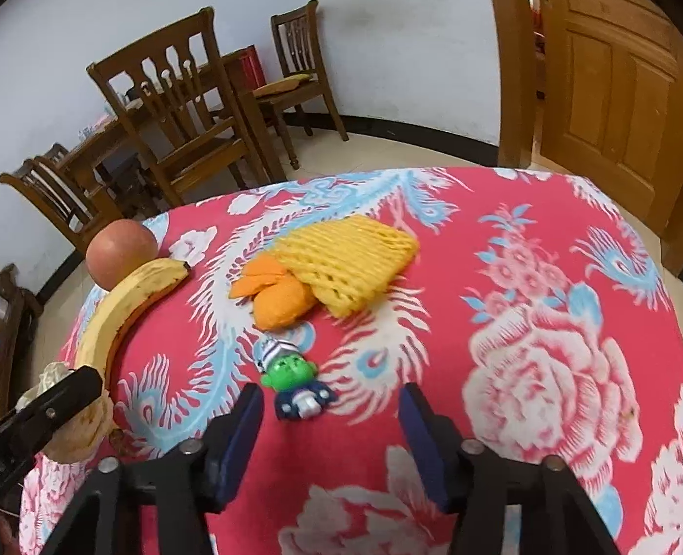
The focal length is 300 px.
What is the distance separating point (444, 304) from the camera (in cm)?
16.4

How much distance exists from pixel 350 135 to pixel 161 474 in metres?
1.941

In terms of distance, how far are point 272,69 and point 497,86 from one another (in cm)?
144.8

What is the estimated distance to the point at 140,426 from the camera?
0.146 meters

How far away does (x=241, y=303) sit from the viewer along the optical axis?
197 millimetres

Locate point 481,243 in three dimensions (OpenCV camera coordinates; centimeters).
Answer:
(9.7, -2.5, 19.0)

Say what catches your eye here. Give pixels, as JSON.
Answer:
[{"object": "yellow foam net", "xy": [352, 263]}]

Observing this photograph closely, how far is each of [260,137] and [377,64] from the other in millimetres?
728

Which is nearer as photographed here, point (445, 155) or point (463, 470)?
point (463, 470)

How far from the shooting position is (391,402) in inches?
5.25

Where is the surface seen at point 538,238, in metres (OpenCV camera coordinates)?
(0.144, -0.033, 0.184)

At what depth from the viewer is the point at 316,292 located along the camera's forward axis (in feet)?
0.472

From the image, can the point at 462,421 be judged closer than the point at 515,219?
Yes

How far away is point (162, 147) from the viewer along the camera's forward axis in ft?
2.769

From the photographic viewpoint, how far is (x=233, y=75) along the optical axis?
92.6 cm

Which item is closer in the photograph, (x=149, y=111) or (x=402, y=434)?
(x=402, y=434)

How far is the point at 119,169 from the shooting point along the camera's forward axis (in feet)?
4.834

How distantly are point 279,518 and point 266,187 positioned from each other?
11.52 inches
